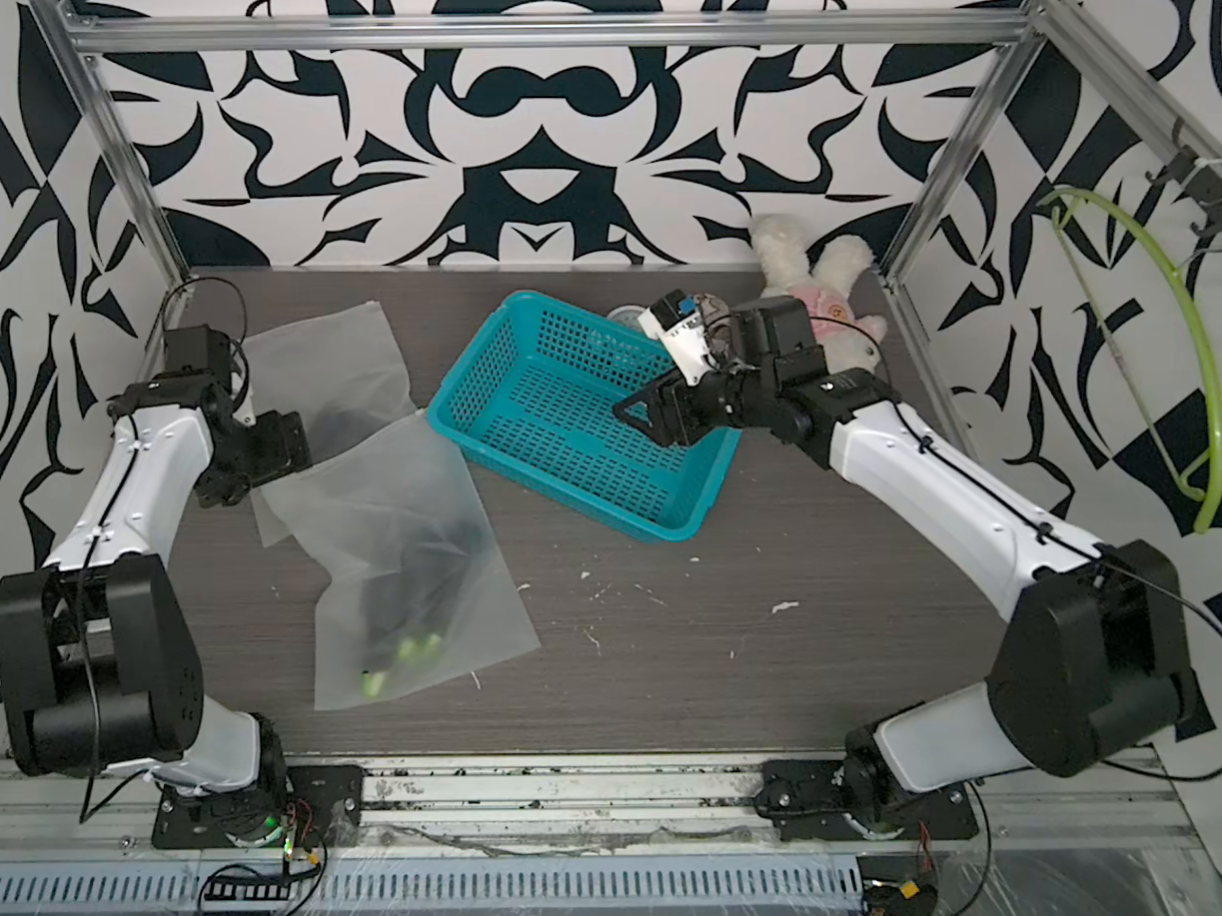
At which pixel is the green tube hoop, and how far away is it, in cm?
(1077, 195), 85.1 cm
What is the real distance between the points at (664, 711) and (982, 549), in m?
0.439
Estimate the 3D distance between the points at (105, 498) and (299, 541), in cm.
35.4
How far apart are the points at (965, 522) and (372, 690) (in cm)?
58.9
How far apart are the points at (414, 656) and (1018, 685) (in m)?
0.568
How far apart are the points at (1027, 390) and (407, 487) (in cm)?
79.7
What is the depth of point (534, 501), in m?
0.955
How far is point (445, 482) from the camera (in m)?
0.955
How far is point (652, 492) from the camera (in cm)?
97.2
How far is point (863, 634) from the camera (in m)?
0.863
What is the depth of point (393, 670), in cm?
81.3
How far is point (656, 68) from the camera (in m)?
1.005
